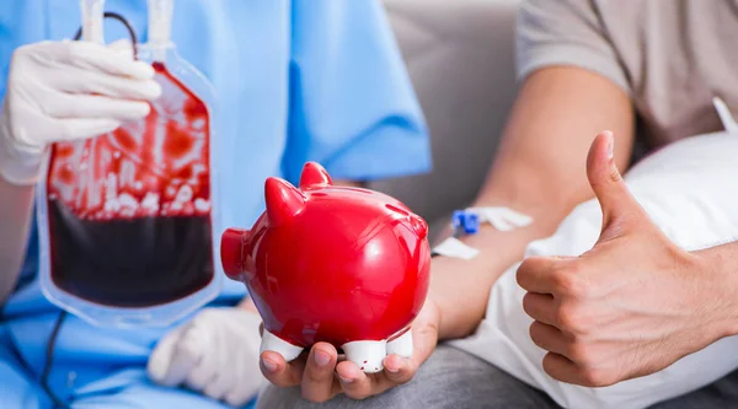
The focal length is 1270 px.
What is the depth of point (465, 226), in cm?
103.4
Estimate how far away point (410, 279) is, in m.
0.750
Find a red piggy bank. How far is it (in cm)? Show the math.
Position in the image: (333, 268)
Edge pixels: (230, 229), (417, 312)
Span in pixels = sqrt((417 - 230)^2 + (312 - 229)^2) = 205 px
Real span: about 12.0 cm
Depth = focal length * real span / span in pixels = 1270 * 12.0 / 205 = 74.3 cm
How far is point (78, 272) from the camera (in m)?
0.973
